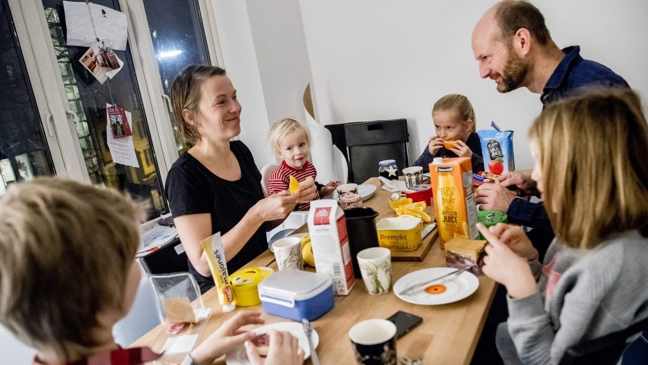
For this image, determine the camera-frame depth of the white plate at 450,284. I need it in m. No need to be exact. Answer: 1.4 meters
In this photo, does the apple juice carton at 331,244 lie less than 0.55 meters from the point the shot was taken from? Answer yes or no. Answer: no
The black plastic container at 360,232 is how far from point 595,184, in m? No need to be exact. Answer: 0.5 meters
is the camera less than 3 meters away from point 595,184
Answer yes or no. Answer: yes
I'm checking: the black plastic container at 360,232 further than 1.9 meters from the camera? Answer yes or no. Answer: no
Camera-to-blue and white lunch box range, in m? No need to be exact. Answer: 1.3 meters
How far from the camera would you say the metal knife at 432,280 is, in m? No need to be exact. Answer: 1.4 meters
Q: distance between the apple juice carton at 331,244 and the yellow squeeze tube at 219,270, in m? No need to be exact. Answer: 0.3 meters
